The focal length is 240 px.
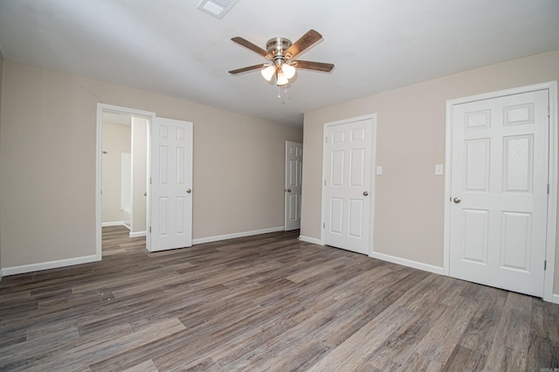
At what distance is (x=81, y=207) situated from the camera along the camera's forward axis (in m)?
3.27

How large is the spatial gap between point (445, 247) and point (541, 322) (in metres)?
1.08

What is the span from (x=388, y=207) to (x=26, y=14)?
4.42 metres

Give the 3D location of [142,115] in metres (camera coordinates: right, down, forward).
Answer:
(-2.17, -1.12, 3.79)

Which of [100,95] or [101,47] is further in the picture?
[100,95]

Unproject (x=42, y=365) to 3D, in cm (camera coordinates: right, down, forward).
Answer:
(-147, 111, 148)

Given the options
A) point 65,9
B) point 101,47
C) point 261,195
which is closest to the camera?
point 65,9

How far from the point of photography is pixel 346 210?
161 inches

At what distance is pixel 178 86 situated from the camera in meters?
3.54

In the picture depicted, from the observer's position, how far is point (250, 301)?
2307 millimetres

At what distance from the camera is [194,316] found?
80.7 inches

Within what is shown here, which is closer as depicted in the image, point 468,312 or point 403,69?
point 468,312

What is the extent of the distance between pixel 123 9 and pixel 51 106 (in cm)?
206

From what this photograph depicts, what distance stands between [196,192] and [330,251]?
8.58 feet

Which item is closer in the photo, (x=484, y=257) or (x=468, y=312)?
(x=468, y=312)

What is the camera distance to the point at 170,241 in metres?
4.01

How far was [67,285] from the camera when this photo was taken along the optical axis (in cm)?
259

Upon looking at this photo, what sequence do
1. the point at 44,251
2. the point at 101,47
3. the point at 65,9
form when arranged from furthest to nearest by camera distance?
the point at 44,251, the point at 101,47, the point at 65,9

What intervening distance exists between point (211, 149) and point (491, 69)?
4.20 meters

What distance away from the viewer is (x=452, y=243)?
299 centimetres

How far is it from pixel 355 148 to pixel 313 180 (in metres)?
1.05

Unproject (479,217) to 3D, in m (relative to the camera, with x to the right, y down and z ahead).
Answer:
(2.36, 0.38, 2.82)

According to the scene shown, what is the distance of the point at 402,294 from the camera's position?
8.18 feet
